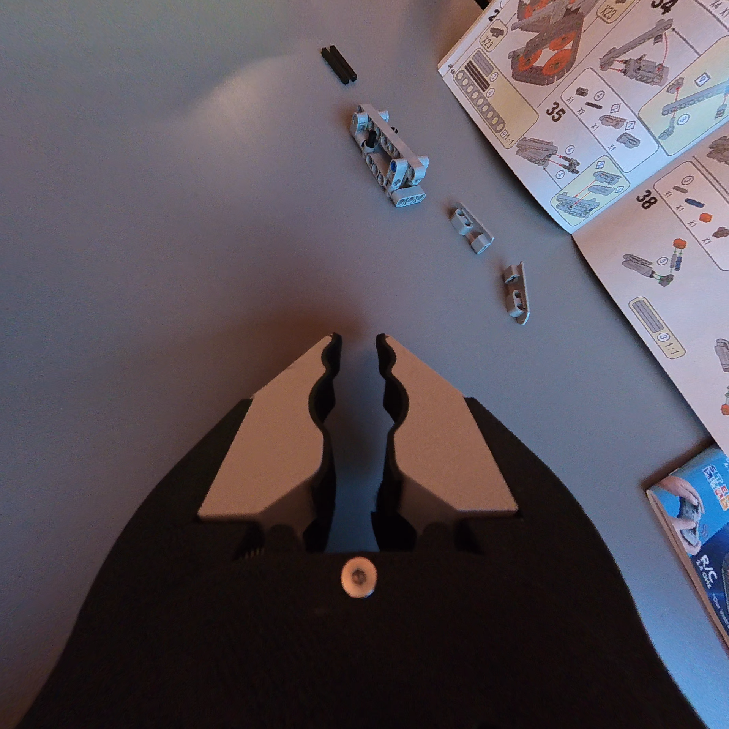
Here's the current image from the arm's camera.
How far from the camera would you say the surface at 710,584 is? 168 mm.
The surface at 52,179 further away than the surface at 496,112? No.
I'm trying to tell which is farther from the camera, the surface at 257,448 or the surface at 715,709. The surface at 715,709.
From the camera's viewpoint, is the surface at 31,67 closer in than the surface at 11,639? No.
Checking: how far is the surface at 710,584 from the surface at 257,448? 255 mm.
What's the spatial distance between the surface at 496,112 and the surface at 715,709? 375 mm.
